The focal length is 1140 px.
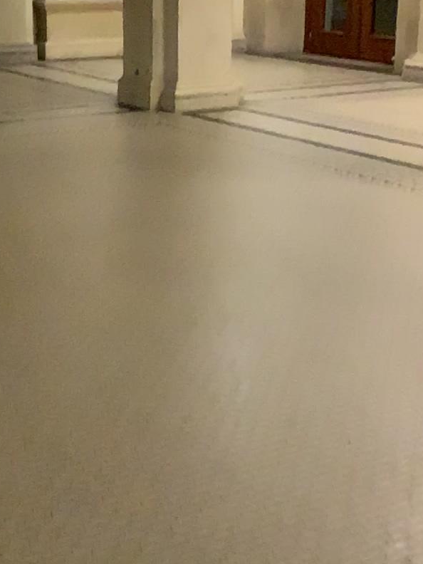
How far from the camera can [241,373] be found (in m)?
4.05

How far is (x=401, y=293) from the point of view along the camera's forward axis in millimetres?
4941

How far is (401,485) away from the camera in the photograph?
10.7 feet

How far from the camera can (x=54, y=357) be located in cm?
416

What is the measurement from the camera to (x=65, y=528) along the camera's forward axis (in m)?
3.00

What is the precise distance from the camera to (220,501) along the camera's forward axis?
3162mm
